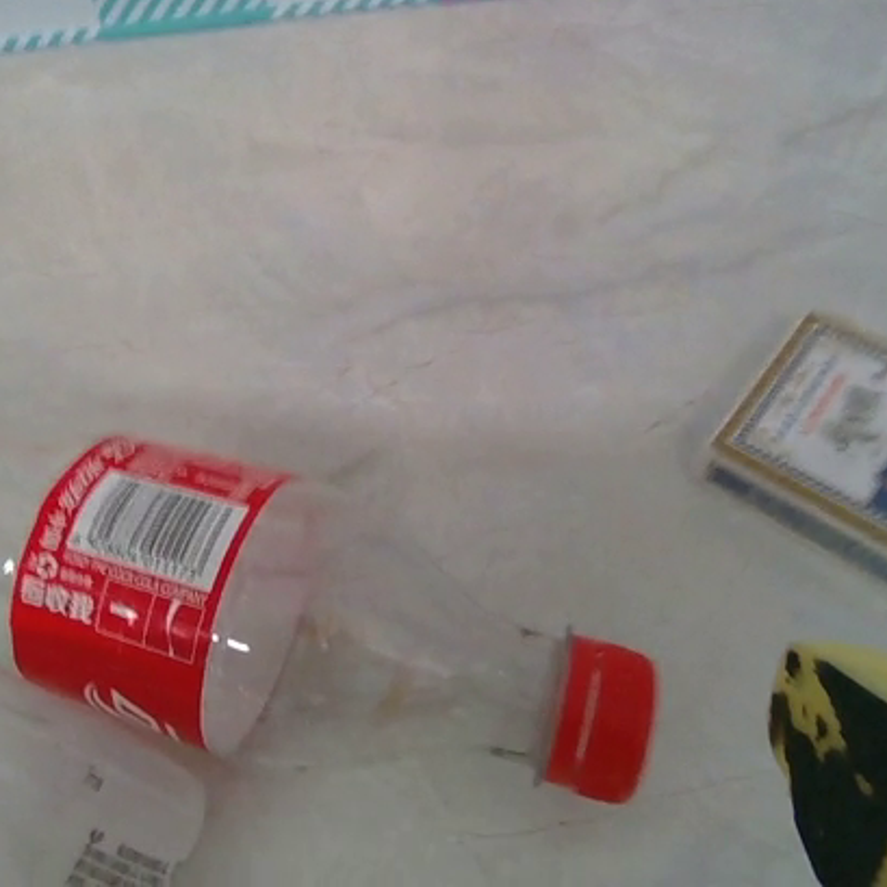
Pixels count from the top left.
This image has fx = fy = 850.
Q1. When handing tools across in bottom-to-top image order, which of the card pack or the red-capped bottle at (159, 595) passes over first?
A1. the red-capped bottle

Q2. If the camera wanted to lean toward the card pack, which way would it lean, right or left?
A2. right

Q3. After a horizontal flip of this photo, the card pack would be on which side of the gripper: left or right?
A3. left

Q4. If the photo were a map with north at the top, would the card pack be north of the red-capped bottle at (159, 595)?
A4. yes

